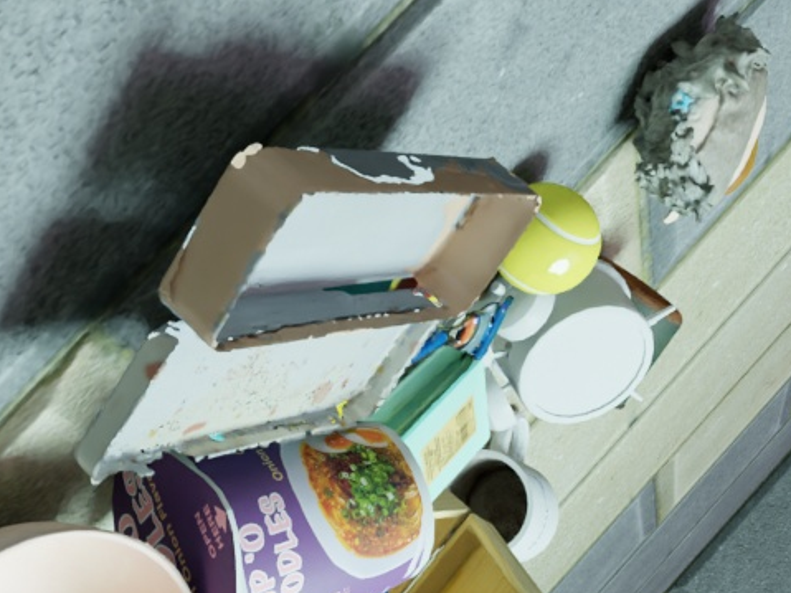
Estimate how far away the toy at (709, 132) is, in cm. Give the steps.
Edges: (707, 24), (701, 213)
Physical size ≈ 12.0 cm
Size in the image = √((707 − 701)² + (213 − 24)²) = 189 px
Focal length ≈ 1520 px
Depth = focal length × physical size ÷ size in the image = 1520 × 12.0 ÷ 189 = 96.5 cm
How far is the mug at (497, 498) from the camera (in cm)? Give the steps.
Edges: (472, 457), (554, 535)
Physical size ≈ 8.9 cm
Size in the image = √((554 − 472)² + (535 − 457)²) = 113 px
Depth = focal length × physical size ÷ size in the image = 1520 × 8.9 ÷ 113 = 119.7 cm
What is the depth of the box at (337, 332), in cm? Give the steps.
Edges: (81, 466), (538, 201)
Physical size ≈ 21.9 cm
Size in the image = √((538 − 81)² + (466 − 201)²) = 528 px
Depth = focal length × physical size ÷ size in the image = 1520 × 21.9 ÷ 528 = 63.0 cm
